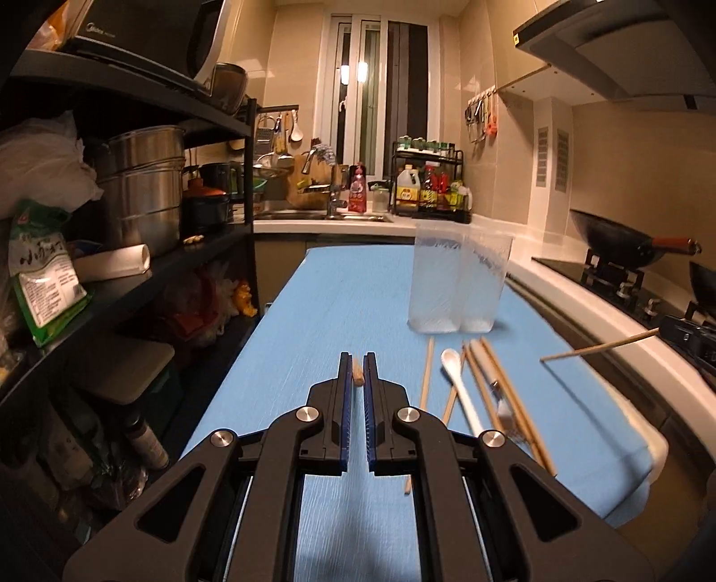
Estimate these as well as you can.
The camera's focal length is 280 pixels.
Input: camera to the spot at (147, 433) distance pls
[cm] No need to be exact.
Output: In camera coordinates, the spot at (147, 433) has a depth of 35 centimetres.
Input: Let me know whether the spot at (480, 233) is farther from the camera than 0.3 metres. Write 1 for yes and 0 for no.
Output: 1
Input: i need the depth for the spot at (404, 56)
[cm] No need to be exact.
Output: In camera coordinates, the spot at (404, 56) has a depth of 128 centimetres.
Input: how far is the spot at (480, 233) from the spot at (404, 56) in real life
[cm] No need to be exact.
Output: Taking depth into account, the spot at (404, 56) and the spot at (480, 233) are 172 centimetres apart.
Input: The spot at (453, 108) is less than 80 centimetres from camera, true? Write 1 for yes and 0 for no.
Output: 0
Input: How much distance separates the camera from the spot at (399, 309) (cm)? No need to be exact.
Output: From the lens, the spot at (399, 309) is about 47 centimetres away.
